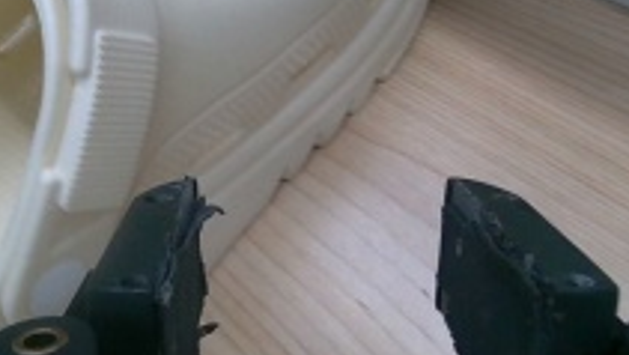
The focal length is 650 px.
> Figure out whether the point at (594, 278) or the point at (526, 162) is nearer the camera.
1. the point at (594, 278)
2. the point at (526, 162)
1.
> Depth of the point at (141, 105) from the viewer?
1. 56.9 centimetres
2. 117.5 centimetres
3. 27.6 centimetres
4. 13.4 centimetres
4.
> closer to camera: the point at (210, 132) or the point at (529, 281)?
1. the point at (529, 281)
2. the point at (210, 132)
1.
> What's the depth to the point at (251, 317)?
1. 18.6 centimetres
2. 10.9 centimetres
1.
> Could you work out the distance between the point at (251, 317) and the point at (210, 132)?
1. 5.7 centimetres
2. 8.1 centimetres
1.
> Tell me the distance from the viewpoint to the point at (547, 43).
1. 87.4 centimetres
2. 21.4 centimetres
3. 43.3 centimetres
2.
